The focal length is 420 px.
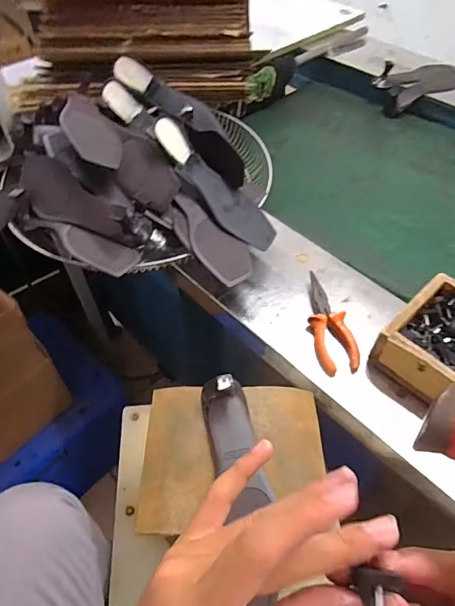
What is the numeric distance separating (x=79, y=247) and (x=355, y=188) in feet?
1.827

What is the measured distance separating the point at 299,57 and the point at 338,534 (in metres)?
1.165

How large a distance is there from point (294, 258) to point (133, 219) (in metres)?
0.254

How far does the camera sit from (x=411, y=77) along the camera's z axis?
101.5 cm

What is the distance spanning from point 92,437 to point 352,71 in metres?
1.211

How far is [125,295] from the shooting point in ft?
4.299

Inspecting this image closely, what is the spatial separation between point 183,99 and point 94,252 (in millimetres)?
381

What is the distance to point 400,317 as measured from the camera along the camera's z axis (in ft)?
1.679

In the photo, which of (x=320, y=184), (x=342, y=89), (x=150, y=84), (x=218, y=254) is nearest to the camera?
(x=218, y=254)

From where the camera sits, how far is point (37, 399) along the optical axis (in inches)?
36.00

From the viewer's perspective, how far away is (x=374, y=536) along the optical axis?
0.185 metres

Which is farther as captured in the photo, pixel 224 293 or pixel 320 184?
pixel 320 184

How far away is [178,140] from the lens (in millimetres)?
599

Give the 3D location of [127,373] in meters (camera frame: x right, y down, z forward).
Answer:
(-0.302, 0.214, 1.276)

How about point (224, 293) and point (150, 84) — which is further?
point (150, 84)

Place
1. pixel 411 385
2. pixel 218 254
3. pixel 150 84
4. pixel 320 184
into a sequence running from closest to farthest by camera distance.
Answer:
pixel 411 385 < pixel 218 254 < pixel 150 84 < pixel 320 184

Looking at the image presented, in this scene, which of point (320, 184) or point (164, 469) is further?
point (320, 184)

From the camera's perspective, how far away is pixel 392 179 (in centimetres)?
85.3

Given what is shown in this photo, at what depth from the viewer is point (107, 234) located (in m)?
0.547

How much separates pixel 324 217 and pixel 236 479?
0.638 m

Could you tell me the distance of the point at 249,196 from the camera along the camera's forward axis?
2.069ft

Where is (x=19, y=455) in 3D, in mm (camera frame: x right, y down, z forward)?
(-473, 347, 961)

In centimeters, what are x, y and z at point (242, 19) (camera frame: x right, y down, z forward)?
(3.3, -60.8, 90.4)
